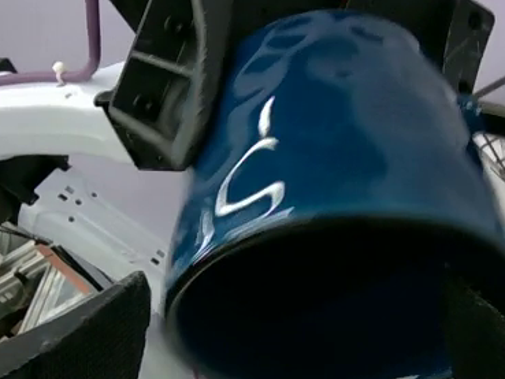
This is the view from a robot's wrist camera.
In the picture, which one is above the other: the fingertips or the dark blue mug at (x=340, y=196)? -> the dark blue mug at (x=340, y=196)
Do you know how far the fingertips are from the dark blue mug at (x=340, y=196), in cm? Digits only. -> 5.2
